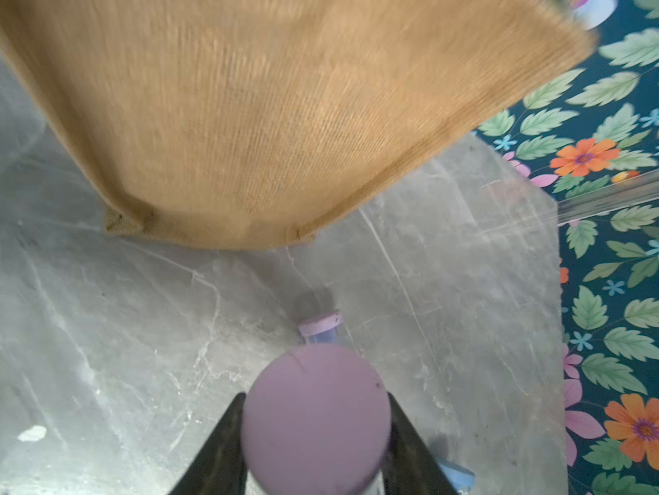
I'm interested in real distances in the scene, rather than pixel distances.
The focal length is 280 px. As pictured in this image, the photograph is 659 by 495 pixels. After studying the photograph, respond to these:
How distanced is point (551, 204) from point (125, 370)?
0.716 m

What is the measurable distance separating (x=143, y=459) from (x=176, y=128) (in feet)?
0.731

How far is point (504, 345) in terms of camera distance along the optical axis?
1.340 ft

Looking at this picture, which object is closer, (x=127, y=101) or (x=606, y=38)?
(x=127, y=101)

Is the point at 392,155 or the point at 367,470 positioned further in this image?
the point at 392,155

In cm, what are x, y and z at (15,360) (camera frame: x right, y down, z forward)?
(-21.2, 7.1, 17.8)

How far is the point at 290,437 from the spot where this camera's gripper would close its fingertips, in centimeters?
2.7

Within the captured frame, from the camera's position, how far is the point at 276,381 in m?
0.078

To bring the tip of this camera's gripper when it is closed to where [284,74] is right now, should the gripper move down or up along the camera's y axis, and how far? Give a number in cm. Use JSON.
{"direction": "up", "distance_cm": 10.8}

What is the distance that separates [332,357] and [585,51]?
0.417 ft

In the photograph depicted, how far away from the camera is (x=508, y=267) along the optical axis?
452mm

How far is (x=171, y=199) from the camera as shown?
16.8 cm

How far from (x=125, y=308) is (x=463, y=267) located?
0.401 meters

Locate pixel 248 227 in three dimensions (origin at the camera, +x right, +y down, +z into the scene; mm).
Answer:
(-64, -15, 213)

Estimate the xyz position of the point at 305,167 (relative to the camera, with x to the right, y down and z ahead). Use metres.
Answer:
(-0.014, -0.041, 0.151)

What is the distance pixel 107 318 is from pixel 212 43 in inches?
8.31

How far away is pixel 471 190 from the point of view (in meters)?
0.451

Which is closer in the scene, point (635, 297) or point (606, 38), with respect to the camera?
point (606, 38)

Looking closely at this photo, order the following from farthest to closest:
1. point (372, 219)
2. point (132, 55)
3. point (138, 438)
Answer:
point (372, 219)
point (138, 438)
point (132, 55)

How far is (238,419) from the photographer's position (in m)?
0.077

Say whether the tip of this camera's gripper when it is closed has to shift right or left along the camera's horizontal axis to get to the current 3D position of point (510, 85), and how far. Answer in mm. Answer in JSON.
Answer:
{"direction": "right", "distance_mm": 73}

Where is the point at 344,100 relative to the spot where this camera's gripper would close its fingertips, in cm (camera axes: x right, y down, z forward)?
(0.9, -10.7, 1.7)

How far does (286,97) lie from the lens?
0.347 feet

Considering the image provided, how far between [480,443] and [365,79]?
0.414 metres

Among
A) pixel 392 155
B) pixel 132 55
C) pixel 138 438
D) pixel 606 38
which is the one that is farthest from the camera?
pixel 606 38

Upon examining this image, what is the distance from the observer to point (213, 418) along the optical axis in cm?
22.3

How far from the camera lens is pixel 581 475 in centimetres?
45.3
